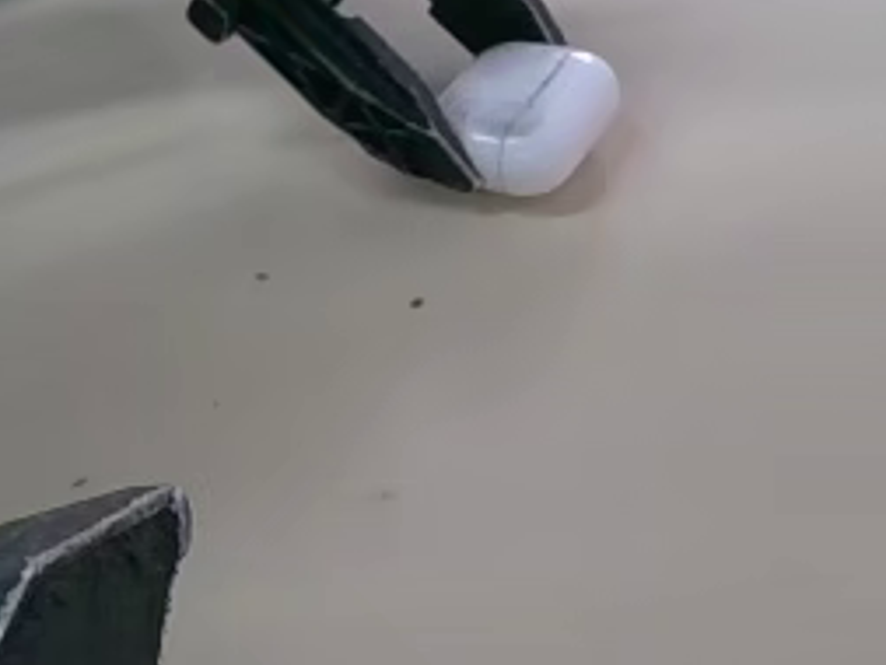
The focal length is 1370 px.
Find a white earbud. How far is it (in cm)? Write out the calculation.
Pixel: (530, 110)
Opposite edges: (468, 148), (612, 70)
Apparent size = √((612 - 468)² + (148 - 70)²) = 164 px
Real size ≈ 4.4 cm
Distance = focal length × real size / apparent size = 1370 × 4.4 / 164 = 36.8 cm
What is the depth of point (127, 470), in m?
0.297
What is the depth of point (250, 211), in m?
0.357
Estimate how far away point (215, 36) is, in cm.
35.1
